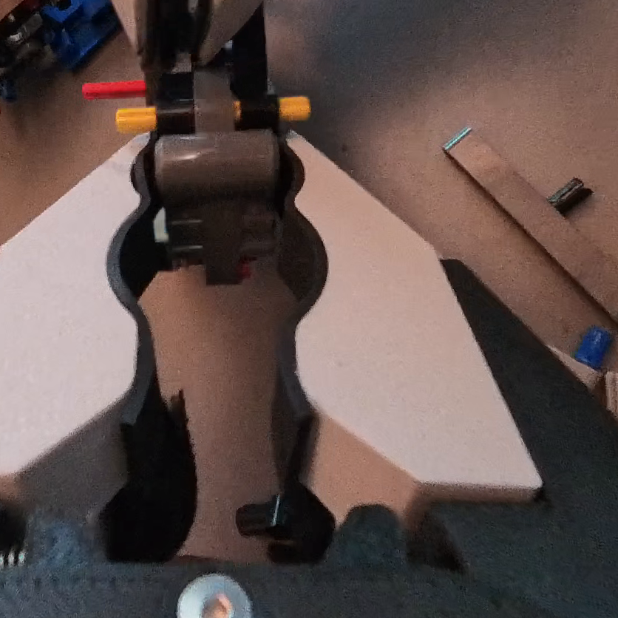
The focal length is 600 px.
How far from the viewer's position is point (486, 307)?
91 mm

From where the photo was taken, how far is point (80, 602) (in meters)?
0.053

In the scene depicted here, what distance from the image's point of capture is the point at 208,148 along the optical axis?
110mm

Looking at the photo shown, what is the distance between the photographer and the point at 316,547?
16.1 cm

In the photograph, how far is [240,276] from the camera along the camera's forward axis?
0.129 metres

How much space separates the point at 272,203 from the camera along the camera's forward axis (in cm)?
12.0

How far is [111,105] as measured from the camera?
0.611 ft

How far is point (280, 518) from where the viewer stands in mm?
159
